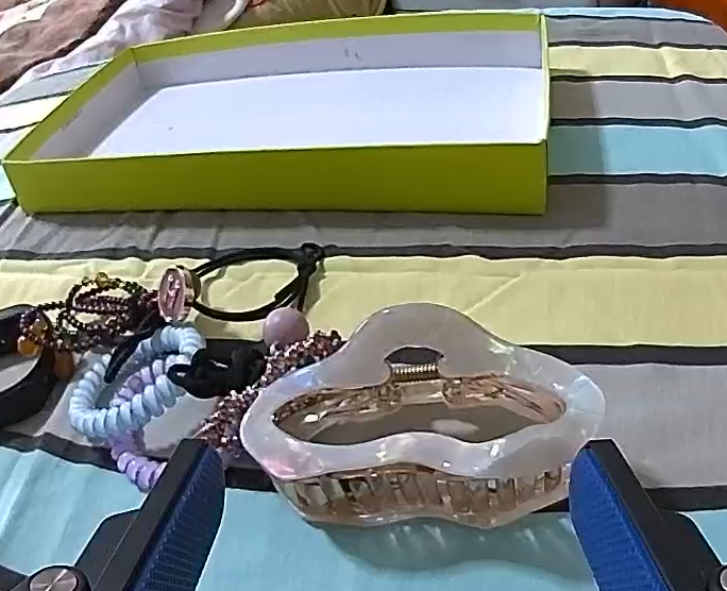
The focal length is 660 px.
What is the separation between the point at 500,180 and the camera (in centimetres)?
24.8

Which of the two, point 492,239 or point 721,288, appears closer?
point 721,288

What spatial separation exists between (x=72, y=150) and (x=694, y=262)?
340 millimetres

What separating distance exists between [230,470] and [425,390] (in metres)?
0.068

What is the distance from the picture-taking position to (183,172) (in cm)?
27.9

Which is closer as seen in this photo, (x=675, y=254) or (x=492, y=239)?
(x=675, y=254)

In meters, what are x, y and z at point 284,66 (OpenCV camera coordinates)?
(-0.051, -0.144, 0.392)

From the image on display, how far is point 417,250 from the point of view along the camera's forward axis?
252 millimetres

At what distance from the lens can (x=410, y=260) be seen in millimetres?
248

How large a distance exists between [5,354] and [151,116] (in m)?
0.196

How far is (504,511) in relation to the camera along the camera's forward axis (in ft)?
0.523

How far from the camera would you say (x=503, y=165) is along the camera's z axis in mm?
244

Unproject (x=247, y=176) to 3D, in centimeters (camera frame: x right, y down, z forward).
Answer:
(-5.0, -5.0, 27.4)

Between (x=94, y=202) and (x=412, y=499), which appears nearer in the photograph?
(x=412, y=499)

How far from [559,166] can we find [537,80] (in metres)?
0.089

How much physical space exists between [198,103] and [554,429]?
0.320 m

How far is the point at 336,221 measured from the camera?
274mm

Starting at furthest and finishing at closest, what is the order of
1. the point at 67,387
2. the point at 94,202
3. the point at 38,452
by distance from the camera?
the point at 94,202 → the point at 67,387 → the point at 38,452

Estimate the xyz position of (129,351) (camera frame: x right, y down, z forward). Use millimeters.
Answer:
(-82, 20, 219)

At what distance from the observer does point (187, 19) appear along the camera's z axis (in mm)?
837

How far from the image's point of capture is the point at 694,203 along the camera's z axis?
245 mm

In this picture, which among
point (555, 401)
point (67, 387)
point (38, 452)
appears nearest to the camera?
point (555, 401)

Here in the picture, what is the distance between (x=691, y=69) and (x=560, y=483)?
0.955ft
